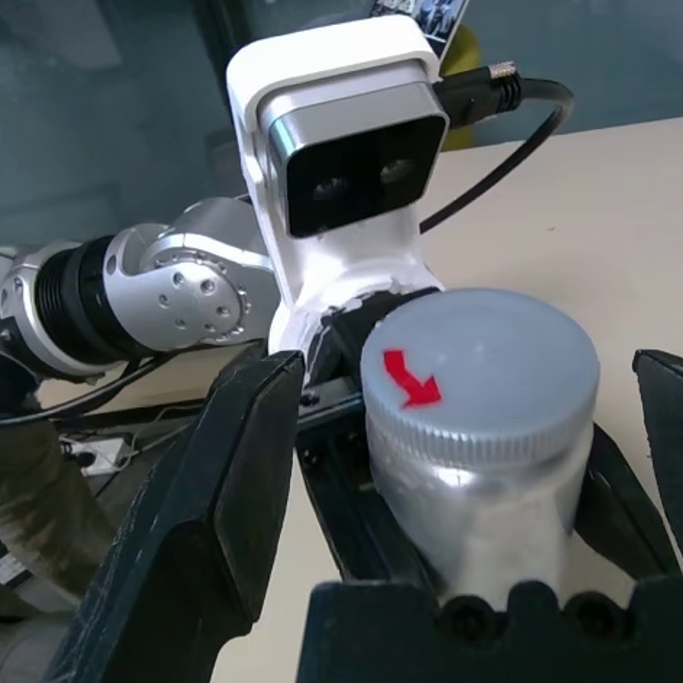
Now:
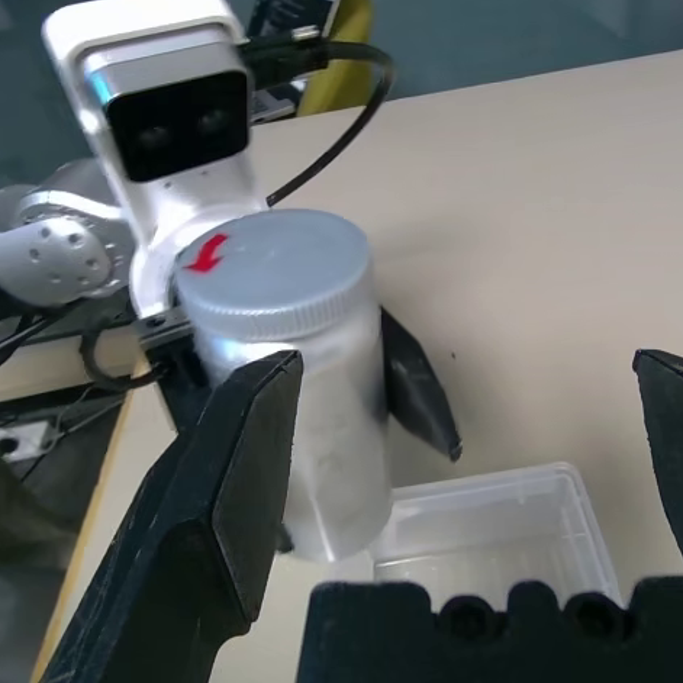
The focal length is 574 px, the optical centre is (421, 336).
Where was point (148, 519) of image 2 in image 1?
on the gripper
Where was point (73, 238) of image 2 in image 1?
[205, 284]
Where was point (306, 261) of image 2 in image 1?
[520, 342]
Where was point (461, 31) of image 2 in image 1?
[554, 74]
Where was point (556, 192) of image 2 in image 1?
[681, 245]
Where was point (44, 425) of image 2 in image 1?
[120, 442]
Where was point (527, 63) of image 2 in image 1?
[619, 107]
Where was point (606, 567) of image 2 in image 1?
out of view
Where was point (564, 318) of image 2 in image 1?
out of view
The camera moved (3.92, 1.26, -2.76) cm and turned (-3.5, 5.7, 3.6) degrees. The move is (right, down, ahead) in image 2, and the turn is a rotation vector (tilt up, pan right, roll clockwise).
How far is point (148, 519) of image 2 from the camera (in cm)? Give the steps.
Same point in image 1: it moves with the camera, so can't triangulate
Depth by eye ~ 7.3 cm
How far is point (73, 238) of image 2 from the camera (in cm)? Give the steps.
Same point in image 1: (205, 284)
Lens distortion: small
Corrected for the turn = (205, 284) rotated by (3.5, -5.7, -3.6) degrees = (131, 262)
Shift in x = 131 - 73 = 58 px
Pixels from centre = 131 - 421 = -290 px
Depth = (focal length * move right - pixels from centre * move ahead) / shift = (574 * 3.92 - (-290) * (-2.76)) / 58 = (2250.08 - 800.4) / 58 = 1449.68 / 58 = 25.0 cm
